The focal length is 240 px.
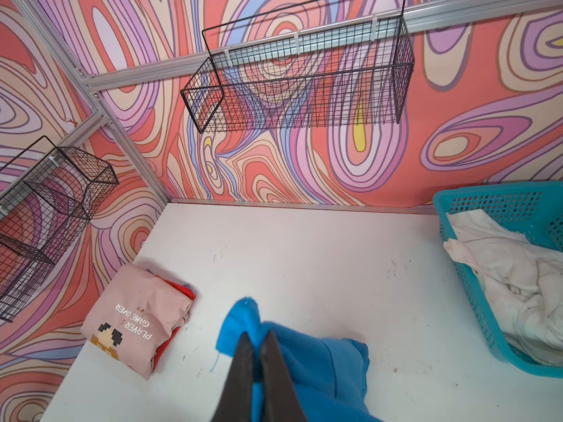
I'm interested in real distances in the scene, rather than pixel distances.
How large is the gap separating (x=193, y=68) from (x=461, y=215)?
2.361 ft

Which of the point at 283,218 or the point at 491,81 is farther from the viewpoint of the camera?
the point at 283,218

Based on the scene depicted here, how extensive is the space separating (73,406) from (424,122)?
1049 mm

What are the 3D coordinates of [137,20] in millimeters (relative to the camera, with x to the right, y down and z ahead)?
(-335, -414, 508)

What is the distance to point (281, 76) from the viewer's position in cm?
55.3

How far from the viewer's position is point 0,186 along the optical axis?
1.528ft

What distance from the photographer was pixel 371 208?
0.763m

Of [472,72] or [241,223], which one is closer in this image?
[472,72]

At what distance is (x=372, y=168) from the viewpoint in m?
0.685

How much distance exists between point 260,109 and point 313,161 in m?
0.207

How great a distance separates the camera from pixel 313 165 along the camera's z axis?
2.348 ft

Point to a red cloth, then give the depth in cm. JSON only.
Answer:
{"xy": [184, 292], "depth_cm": 63.5}

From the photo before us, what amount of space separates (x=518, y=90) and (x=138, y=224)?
1.080m

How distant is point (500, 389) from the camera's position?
0.466m

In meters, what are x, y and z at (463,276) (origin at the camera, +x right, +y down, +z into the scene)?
(0.376, 0.129, 0.547)

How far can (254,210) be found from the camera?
2.711 ft

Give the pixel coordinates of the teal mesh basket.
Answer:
(550, 204)

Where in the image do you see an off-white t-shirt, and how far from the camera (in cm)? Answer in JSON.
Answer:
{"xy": [531, 292], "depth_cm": 51.9}

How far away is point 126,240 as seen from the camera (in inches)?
31.46
